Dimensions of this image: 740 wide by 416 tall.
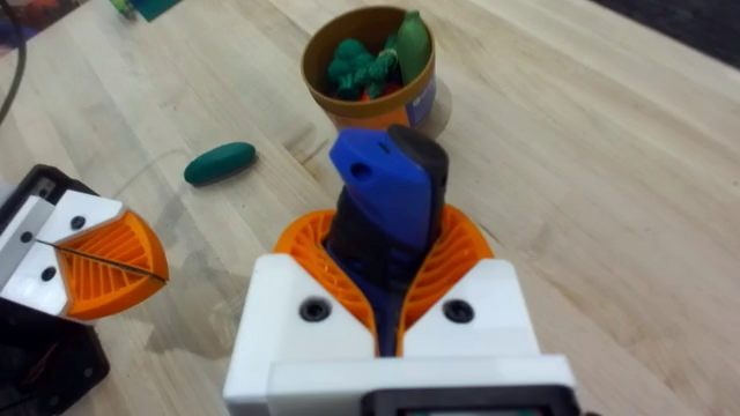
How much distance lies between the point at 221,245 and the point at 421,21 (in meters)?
0.328

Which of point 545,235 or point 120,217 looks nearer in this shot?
point 120,217

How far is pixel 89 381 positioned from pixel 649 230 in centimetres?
57.5

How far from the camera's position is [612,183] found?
1.416 ft

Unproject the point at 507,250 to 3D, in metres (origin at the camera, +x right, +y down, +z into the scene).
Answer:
(0.131, 0.048, 0.419)

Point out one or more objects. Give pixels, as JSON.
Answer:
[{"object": "screwdriver", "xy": [387, 185]}]

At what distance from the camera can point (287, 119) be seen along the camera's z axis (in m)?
0.563

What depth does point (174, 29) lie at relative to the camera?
717 millimetres

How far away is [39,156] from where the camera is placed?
0.626 metres

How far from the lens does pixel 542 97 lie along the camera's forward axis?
1.640ft

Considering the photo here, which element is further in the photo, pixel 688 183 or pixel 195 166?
pixel 195 166

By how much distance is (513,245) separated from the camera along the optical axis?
1.380ft

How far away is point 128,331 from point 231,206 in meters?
0.173

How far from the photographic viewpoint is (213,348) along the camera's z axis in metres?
0.430

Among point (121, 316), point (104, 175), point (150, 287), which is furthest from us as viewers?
point (104, 175)

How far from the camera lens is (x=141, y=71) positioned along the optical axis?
2.224 ft

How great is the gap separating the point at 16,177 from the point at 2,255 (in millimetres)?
433

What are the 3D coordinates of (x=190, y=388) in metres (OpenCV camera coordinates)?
(-0.182, 0.184, 0.415)
